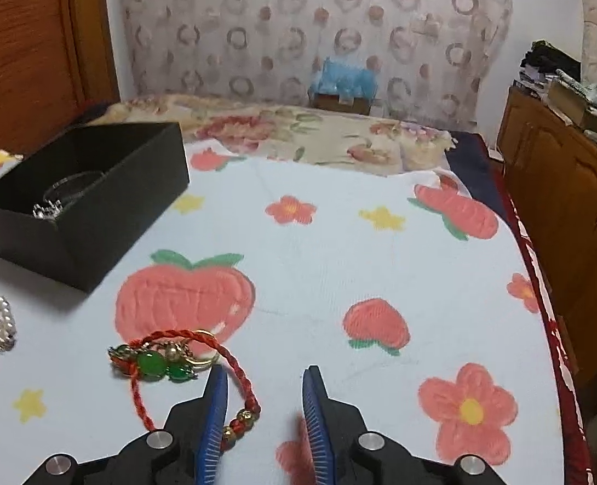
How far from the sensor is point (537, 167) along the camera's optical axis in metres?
1.347

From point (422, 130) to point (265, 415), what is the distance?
1304 millimetres

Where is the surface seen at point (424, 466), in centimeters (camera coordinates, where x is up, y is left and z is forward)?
(-5.4, -3.3, 6.6)

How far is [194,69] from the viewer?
6.245 ft

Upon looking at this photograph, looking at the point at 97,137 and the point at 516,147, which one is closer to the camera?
the point at 97,137

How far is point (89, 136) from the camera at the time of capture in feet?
0.815

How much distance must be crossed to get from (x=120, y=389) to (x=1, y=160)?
771 mm

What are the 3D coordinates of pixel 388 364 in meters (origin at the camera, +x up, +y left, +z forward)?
(-0.057, -0.044, 0.150)

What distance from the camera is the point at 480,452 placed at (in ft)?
0.373

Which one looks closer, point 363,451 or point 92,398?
point 363,451

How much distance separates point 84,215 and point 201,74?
212.4cm

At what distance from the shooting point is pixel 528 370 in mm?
146

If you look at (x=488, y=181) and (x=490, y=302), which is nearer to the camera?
(x=490, y=302)

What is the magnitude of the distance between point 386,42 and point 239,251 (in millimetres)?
1945

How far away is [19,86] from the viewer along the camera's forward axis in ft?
2.475

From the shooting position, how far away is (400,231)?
229 millimetres

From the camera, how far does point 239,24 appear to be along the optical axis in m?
1.691
